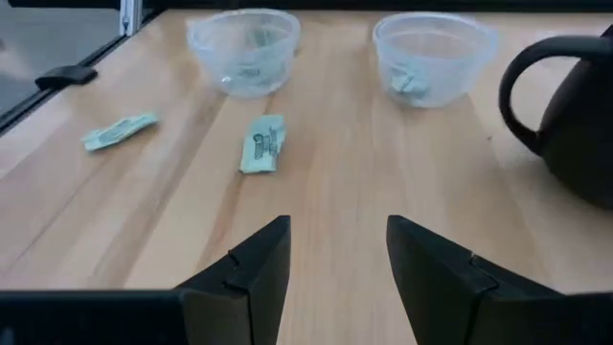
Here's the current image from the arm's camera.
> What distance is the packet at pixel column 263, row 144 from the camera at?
approximately 25cm
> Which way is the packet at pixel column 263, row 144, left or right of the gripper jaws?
left
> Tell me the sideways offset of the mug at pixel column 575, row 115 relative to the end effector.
14cm to the right
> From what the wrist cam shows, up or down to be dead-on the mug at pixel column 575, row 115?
up
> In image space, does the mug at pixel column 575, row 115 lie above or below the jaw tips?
above
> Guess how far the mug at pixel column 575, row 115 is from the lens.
approximately 18cm
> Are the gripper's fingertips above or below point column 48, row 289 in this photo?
above
